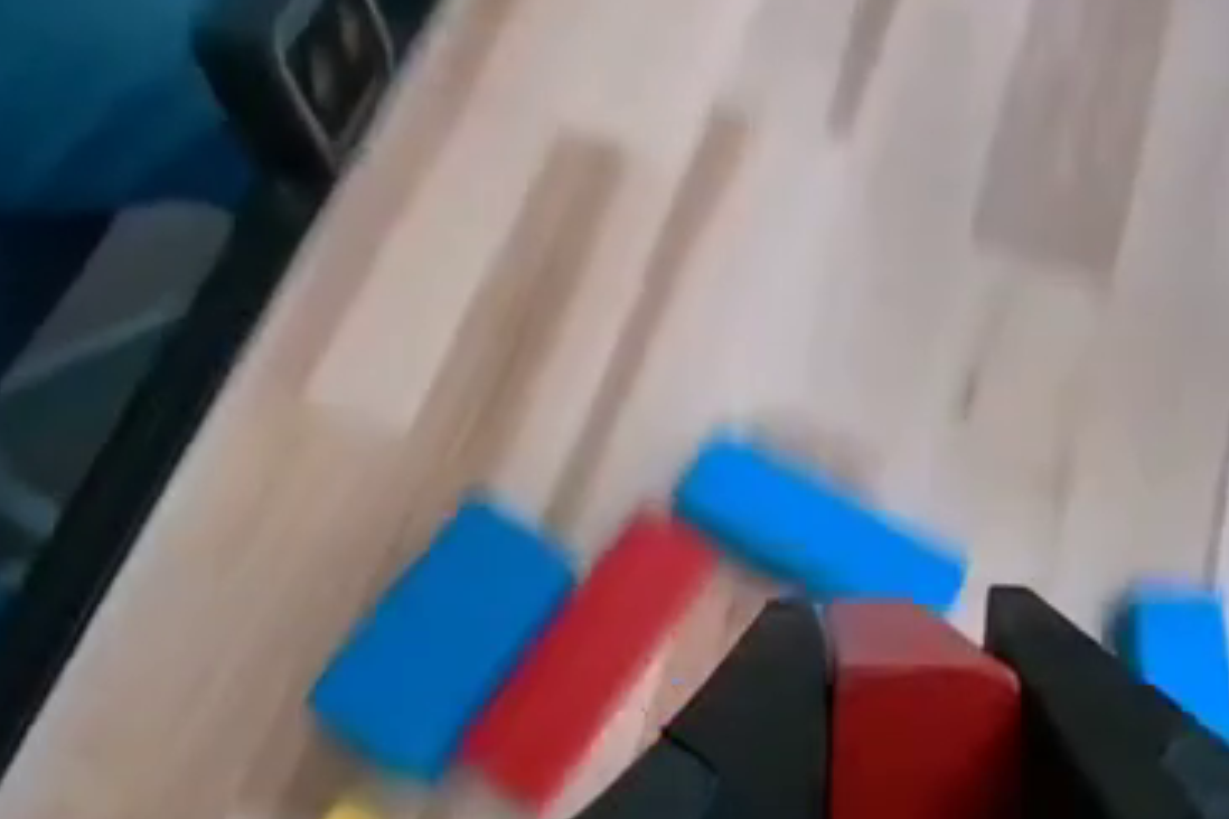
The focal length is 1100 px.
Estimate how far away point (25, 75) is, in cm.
61.0
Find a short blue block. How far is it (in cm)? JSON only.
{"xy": [421, 669], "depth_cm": 24.3}
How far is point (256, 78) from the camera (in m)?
0.29
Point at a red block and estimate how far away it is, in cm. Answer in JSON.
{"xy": [538, 723], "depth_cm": 25.3}
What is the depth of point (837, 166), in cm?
33.9
